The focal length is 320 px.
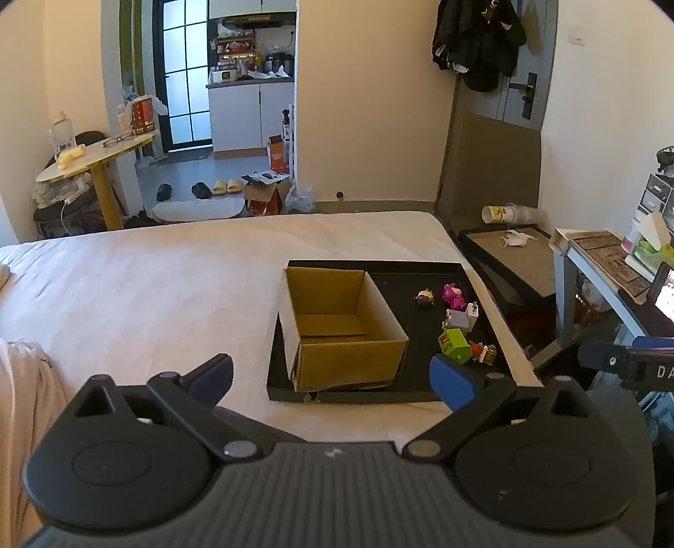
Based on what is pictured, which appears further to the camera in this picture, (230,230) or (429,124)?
(429,124)

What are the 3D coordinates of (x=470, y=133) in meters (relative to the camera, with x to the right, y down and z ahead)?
(0.417, -0.449, 0.809)

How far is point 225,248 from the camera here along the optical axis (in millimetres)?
718

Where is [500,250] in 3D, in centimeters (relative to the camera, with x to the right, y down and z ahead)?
(46.6, -8.8, 78.2)

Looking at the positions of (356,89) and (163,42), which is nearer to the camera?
(356,89)

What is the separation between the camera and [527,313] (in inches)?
28.49

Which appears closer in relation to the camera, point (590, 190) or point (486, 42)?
point (590, 190)

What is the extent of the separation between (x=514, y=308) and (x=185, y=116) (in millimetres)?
3159

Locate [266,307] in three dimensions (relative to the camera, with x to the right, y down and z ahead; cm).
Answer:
(-12.2, 4.7, 56.6)

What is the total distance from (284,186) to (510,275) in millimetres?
1303

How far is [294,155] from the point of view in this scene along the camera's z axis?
1.593 meters

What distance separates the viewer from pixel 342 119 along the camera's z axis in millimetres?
1442

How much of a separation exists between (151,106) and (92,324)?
2.767 feet

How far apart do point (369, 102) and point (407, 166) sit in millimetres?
428

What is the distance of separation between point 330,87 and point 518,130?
3.035ft

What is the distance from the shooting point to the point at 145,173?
90.57 inches

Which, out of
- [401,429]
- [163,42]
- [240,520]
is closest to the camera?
[240,520]

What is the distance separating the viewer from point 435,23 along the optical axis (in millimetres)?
1096

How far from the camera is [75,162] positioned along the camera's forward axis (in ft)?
2.328

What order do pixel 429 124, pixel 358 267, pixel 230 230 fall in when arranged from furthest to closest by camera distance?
pixel 429 124
pixel 230 230
pixel 358 267

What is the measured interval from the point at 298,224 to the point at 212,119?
209.9 cm

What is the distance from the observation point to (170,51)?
81.54 inches

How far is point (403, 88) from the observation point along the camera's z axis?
1.354 metres
